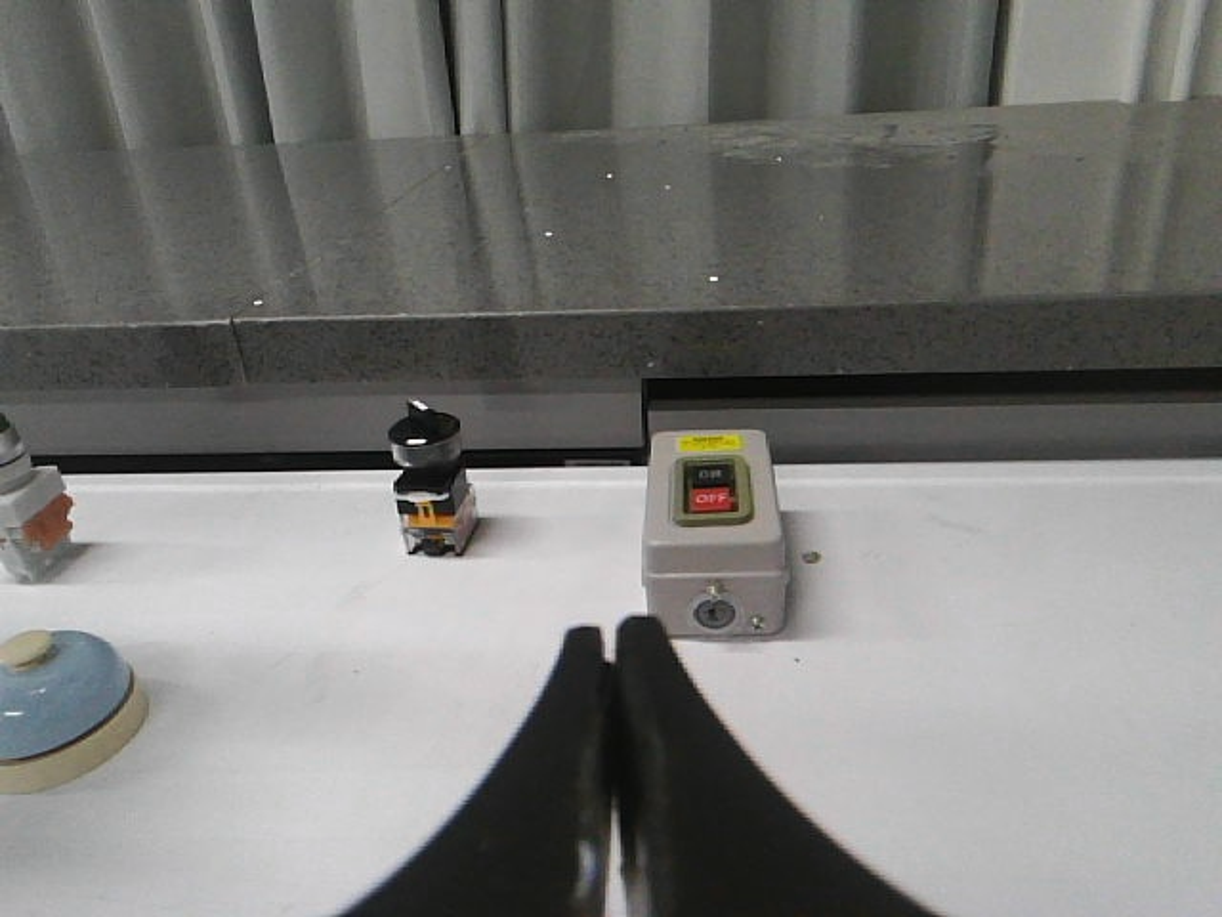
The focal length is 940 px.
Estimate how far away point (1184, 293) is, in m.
0.459
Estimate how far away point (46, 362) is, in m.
0.538
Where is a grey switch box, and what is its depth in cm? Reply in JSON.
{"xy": [715, 572], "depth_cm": 38.0}
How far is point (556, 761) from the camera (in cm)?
8.1
